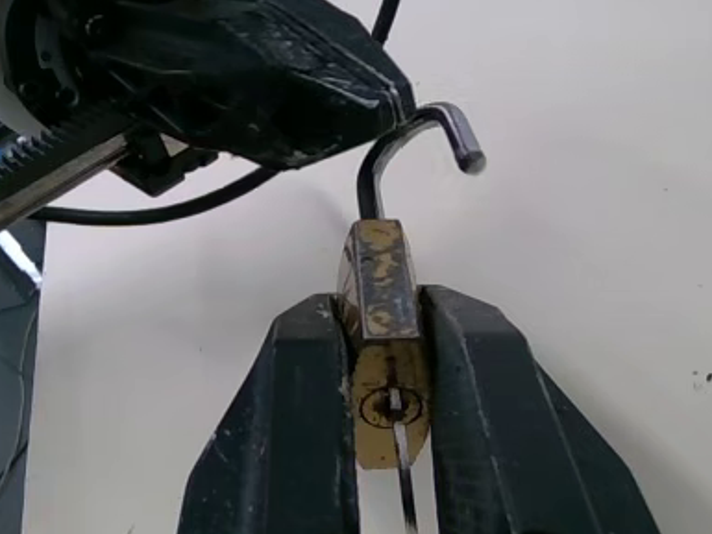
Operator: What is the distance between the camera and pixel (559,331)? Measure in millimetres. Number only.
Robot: 234
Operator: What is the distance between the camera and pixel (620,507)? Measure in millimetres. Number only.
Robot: 65
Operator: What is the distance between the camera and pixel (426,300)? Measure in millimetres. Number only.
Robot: 96
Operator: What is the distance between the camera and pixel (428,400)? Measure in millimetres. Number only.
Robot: 90
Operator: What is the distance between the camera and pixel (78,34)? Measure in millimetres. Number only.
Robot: 133
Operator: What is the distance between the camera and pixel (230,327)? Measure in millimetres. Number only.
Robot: 293
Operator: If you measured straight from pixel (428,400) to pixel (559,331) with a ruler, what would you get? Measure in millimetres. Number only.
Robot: 154
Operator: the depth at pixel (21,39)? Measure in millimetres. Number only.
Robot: 142
